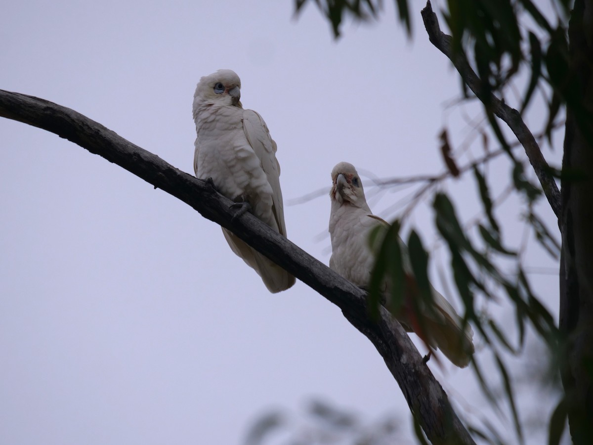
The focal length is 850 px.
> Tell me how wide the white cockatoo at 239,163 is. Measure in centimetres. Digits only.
12.6
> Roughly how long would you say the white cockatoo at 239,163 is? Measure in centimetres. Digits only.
35.0
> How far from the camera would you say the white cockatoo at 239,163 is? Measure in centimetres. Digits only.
127.7
